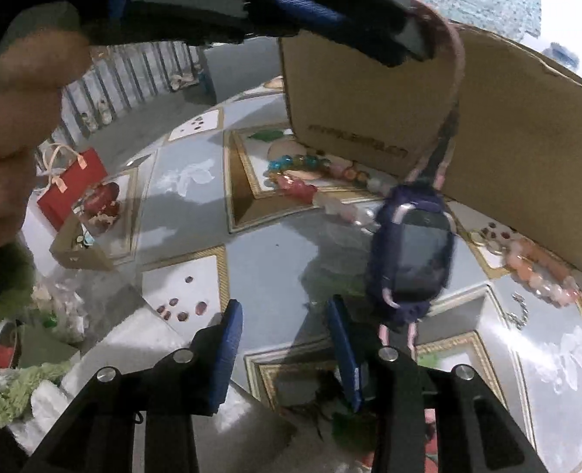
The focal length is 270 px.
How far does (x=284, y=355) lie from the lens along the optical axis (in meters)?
0.109

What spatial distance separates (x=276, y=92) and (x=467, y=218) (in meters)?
0.266

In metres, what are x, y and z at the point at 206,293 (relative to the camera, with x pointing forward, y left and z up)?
(0.132, 0.044, -0.030)

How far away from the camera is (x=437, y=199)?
0.097 metres

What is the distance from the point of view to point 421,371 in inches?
2.81

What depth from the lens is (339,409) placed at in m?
0.092

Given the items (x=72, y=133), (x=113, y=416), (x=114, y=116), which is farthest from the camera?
(x=114, y=116)

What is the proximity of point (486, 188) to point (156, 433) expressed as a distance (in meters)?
0.194

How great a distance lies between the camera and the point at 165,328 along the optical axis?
0.405ft

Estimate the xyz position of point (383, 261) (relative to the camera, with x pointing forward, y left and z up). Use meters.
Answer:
(0.095, -0.035, -0.009)

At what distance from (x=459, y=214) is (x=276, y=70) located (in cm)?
166.8

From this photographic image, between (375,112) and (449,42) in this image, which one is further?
(375,112)

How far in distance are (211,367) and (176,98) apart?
224.6cm

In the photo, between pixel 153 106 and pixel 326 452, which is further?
pixel 153 106

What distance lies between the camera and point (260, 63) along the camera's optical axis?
1362 millimetres

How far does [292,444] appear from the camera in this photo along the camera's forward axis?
0.279 feet

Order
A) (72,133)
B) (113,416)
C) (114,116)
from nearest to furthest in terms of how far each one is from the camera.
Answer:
(113,416)
(72,133)
(114,116)

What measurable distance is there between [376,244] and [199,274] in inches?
3.72

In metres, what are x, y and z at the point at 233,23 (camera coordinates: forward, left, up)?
(0.075, 0.021, 0.081)

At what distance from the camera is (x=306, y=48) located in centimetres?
14.0

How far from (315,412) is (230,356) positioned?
4.4 centimetres

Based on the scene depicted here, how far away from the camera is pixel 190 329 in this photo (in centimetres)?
12.1

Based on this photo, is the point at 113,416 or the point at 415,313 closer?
the point at 113,416
